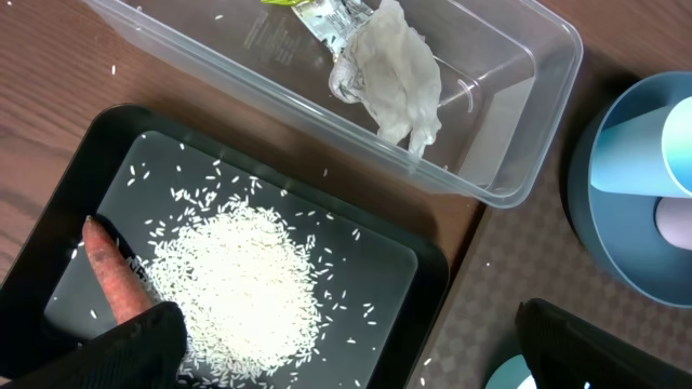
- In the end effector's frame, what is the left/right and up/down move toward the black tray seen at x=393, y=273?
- Right 38 millimetres, down 119 millimetres
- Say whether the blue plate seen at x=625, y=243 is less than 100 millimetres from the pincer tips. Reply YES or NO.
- NO
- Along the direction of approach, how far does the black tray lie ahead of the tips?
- About 167 millimetres
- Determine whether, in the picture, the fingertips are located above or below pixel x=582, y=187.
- Below
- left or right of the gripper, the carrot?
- Left
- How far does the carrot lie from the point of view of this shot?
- About 242 millimetres
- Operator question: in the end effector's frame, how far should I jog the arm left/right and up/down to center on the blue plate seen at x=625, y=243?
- Right 268 millimetres, down 118 millimetres
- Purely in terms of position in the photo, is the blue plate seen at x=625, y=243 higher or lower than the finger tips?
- Higher
